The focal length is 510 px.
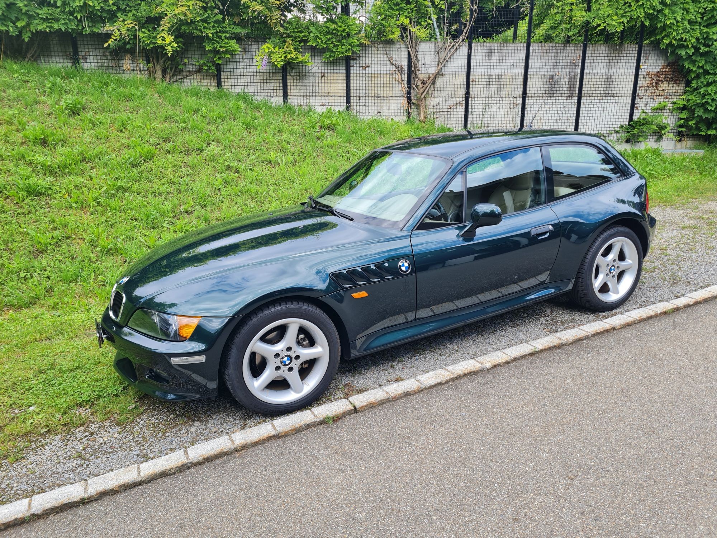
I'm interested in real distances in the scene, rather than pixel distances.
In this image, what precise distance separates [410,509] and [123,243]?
4766 mm

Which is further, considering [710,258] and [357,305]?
[710,258]

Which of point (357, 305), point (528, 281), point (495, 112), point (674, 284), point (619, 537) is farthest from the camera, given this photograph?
point (495, 112)

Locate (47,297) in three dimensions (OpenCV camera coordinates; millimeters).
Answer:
(-3053, 277, 4988)

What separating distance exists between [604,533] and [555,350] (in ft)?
5.97

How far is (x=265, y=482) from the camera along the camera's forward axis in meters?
2.54

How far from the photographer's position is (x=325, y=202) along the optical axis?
4.20 meters

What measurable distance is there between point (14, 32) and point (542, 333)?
9.69m

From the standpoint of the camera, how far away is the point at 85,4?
29.2 ft

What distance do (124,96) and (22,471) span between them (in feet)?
24.3

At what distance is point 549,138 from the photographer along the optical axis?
4242mm

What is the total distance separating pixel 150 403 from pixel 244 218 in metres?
1.65

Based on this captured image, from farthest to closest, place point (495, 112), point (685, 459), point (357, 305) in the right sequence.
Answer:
point (495, 112) → point (357, 305) → point (685, 459)

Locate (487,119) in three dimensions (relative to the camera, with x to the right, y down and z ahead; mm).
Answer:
(2979, -3470, 11766)

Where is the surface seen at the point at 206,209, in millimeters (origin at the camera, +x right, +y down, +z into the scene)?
(-1996, -778, 6656)

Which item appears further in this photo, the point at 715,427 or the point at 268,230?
the point at 268,230

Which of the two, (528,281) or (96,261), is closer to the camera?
(528,281)

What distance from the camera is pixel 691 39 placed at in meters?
11.9

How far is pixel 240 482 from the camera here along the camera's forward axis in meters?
2.55

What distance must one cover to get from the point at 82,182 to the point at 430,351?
17.0 feet

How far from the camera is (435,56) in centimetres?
1116

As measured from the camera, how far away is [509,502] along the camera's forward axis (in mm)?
2328

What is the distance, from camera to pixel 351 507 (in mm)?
2350
